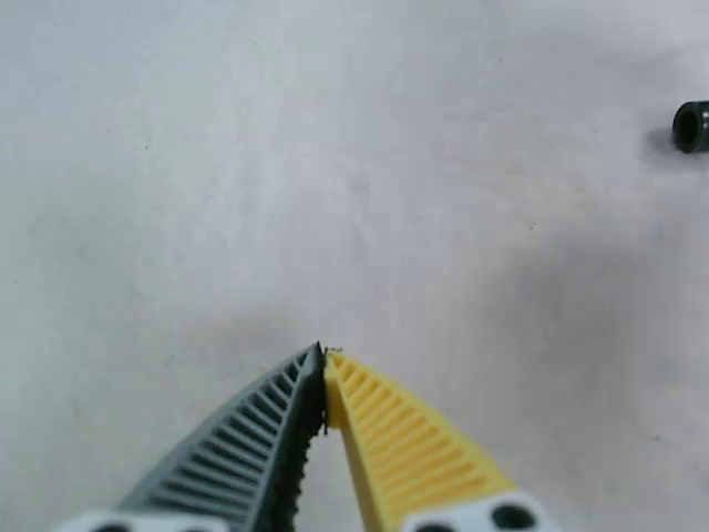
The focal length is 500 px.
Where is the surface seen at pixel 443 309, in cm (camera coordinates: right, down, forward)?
(3.0, 1.4, 17.0)

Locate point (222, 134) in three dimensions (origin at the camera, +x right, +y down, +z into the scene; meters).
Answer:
(-0.055, -0.055, 0.204)

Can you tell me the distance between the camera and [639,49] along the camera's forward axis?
20.3 cm

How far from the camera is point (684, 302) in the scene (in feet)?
0.539

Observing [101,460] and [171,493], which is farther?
[101,460]

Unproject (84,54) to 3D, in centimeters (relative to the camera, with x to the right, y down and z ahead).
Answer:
(-12.2, -9.6, 22.6)

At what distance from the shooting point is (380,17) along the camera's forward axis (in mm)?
222

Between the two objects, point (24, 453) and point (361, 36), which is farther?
point (361, 36)

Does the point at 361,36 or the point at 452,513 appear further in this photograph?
the point at 361,36

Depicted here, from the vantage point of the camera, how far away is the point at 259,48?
220 mm

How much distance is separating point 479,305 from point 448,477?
90 millimetres

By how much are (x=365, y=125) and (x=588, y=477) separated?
0.145 m

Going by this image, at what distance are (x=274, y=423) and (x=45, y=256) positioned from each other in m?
0.139

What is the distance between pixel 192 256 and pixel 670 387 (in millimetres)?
166

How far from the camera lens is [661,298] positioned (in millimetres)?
165

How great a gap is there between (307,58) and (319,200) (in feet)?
0.231

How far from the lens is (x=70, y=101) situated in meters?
0.217

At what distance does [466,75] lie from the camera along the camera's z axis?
8.10 inches

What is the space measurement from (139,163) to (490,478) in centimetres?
17.8

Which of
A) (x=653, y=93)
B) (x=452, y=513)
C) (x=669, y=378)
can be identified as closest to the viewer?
(x=452, y=513)

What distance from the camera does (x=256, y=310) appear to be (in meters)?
0.175

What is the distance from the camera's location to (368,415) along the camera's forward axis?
0.106 metres

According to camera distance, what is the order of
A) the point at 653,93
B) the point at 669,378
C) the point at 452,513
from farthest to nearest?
1. the point at 653,93
2. the point at 669,378
3. the point at 452,513
